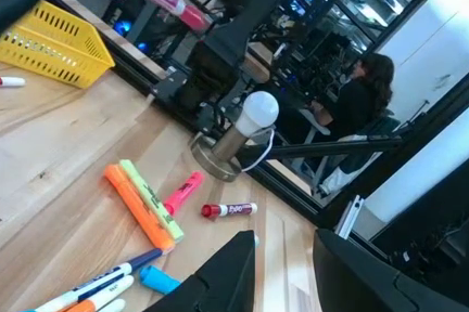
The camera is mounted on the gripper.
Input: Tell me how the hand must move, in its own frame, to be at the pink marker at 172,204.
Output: Left 4.5 inches; down 4.4 inches; forward 11.8 inches
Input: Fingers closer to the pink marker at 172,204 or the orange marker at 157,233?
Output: The orange marker
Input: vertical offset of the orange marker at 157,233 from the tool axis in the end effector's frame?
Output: Down 4.6 inches
